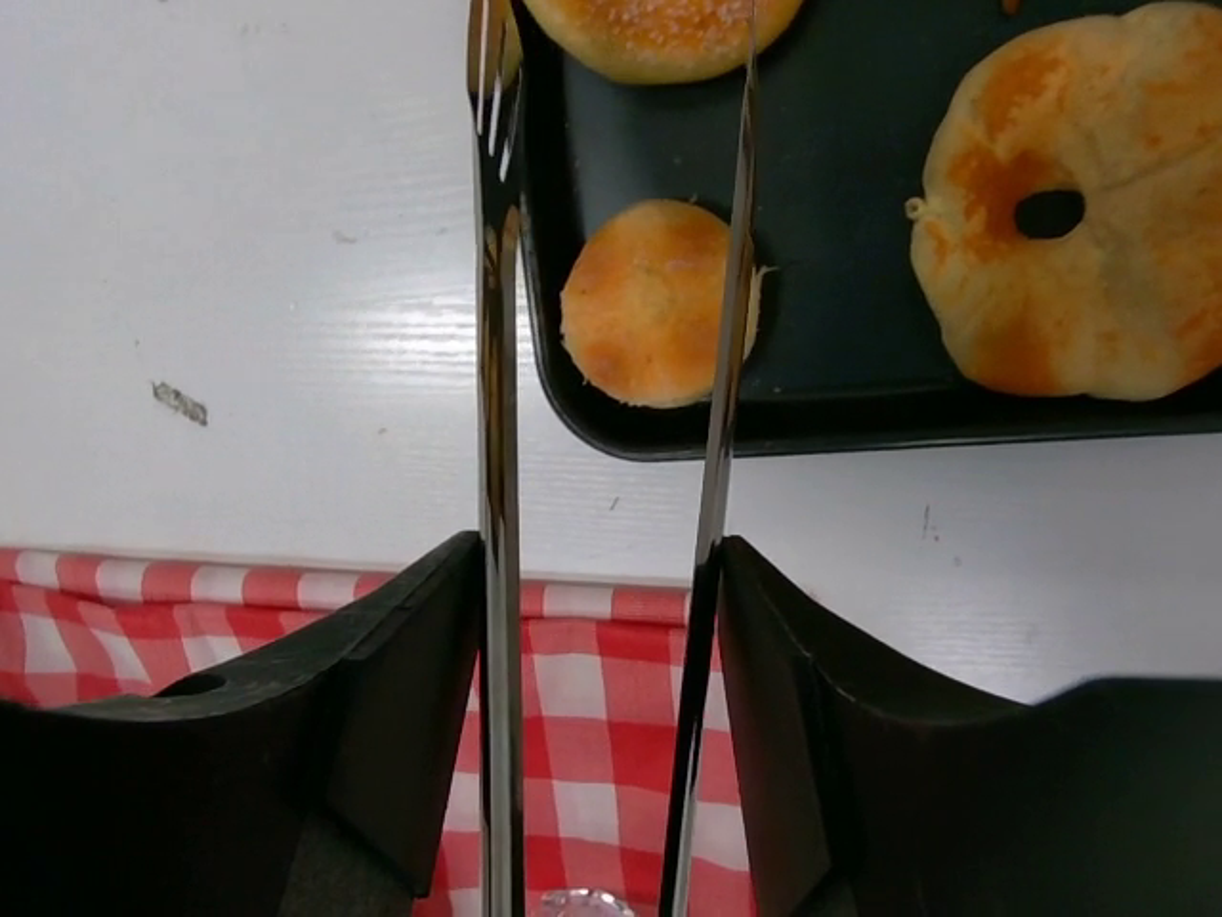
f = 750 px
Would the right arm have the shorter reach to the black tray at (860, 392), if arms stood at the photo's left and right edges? Yes
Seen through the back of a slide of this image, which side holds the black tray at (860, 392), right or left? Left
